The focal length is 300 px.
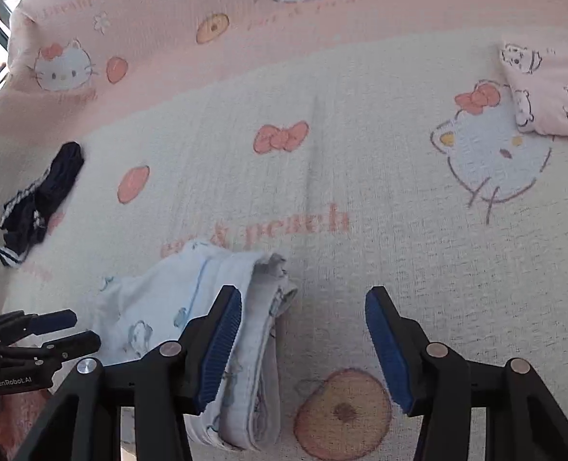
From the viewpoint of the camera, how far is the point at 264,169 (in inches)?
9.60

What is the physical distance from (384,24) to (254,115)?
194 millimetres

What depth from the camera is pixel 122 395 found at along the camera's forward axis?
6.6 cm

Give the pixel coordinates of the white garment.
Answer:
(186, 317)

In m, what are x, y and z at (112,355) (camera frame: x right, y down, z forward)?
(-0.138, 0.101, 0.195)

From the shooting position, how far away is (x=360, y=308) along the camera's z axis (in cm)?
17.3

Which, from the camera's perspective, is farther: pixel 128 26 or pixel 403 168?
pixel 128 26

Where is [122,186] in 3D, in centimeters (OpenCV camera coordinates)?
(-19.6, -5.0, 32.0)

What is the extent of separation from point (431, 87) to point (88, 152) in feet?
1.621

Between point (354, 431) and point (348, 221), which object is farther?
point (348, 221)

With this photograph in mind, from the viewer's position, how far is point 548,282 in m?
0.127

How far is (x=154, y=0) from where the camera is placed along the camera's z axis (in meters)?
0.414

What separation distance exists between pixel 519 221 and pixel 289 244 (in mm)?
161

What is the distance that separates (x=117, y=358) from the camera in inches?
7.49

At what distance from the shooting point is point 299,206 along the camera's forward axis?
21.8cm

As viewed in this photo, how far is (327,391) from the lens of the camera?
0.521 feet

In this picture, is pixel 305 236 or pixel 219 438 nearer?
pixel 219 438

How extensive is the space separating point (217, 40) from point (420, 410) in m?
0.496
